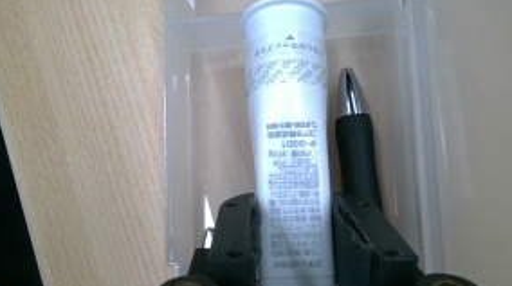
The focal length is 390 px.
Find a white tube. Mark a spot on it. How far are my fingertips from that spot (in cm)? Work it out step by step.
Where the fingertips would meet: pixel (291, 220), depth: about 11.2 cm
White tube: pixel (283, 20), depth: about 9.3 cm
Ahead = object depth - fingertip depth = 9.3 - 11.2 = -1.9 cm
Right of the fingertips: about -0.3 cm
Down from the fingertips: about -4.9 cm
Straight-line distance = sqrt(ahead^2 + right^2 + down^2) = sqrt((-1.9)^2 + (-0.3)^2 + (-4.9)^2) = 5.3 cm
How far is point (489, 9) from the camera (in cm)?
12.6
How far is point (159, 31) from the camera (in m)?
0.141
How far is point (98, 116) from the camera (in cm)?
14.1
